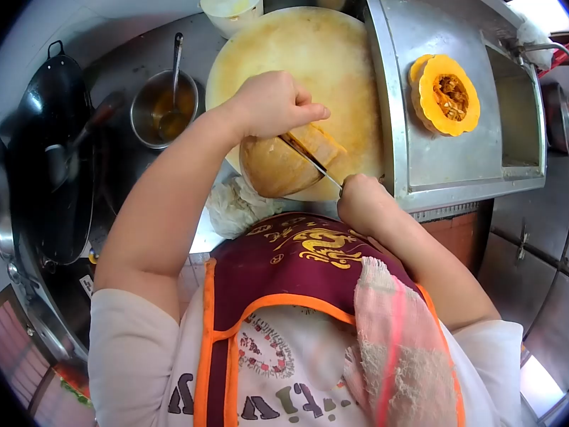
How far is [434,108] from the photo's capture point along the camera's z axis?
10.66 inches

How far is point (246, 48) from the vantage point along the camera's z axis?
1.028 feet

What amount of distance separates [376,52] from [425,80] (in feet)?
0.334

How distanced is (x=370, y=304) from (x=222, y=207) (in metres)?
0.369

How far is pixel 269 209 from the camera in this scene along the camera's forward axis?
0.467 metres

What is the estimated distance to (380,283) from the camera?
135mm

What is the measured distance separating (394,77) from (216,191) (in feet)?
1.345

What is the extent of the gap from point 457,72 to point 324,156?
1.060 ft

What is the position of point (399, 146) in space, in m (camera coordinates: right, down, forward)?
(0.197, -0.115, 0.328)

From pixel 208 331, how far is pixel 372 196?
221 millimetres

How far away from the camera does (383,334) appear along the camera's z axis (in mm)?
118

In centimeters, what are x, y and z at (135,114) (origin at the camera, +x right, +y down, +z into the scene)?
(-32.9, -21.1, 36.2)

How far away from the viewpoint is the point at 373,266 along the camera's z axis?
0.140 metres

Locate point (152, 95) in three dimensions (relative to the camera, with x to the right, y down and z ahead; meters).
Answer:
(-0.285, -0.245, 0.354)

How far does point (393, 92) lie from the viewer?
29.9cm

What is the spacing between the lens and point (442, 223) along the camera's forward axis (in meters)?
1.282

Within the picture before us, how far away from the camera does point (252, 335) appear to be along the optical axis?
0.482ft
